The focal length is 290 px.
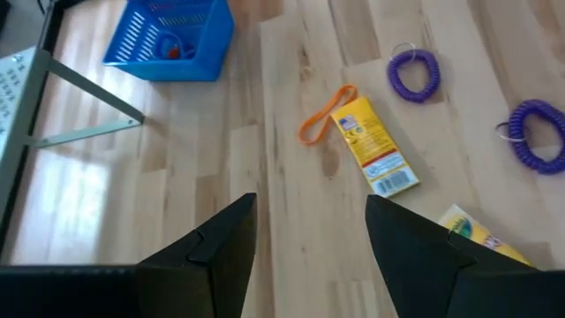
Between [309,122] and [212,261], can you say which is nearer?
[212,261]

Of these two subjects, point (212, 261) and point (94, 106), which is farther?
point (94, 106)

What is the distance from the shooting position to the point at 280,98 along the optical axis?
1.057ft

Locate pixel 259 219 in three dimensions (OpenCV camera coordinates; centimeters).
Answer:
(-2.4, 5.8, 28.6)

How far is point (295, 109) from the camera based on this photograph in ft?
1.02

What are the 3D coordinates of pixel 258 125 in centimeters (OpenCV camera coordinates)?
(-2.9, -4.0, 32.1)

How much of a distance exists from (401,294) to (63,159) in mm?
497

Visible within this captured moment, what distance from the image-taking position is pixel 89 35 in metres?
0.50

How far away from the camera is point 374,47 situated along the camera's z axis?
0.30 m

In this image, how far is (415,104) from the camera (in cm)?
26.8

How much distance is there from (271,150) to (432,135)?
15.5cm

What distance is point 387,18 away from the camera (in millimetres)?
307

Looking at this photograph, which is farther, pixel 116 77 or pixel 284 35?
pixel 116 77

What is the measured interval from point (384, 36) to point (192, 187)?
0.879ft

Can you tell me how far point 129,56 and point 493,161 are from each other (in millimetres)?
438

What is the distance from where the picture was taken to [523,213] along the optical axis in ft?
0.70

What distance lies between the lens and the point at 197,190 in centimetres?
32.2
